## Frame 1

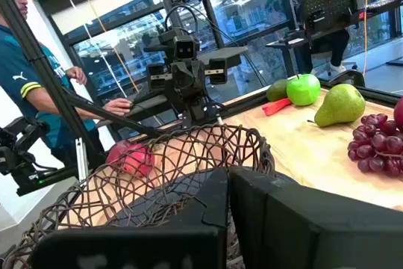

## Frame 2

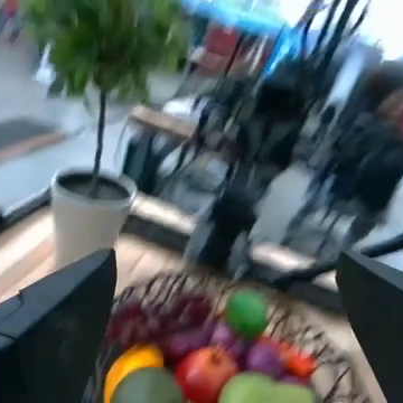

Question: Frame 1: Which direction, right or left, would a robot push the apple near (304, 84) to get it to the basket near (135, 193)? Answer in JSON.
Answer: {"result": "left"}

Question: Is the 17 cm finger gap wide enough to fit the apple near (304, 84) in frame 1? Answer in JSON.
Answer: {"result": true}

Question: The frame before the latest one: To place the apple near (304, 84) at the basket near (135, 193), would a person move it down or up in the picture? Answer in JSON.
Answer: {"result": "down"}

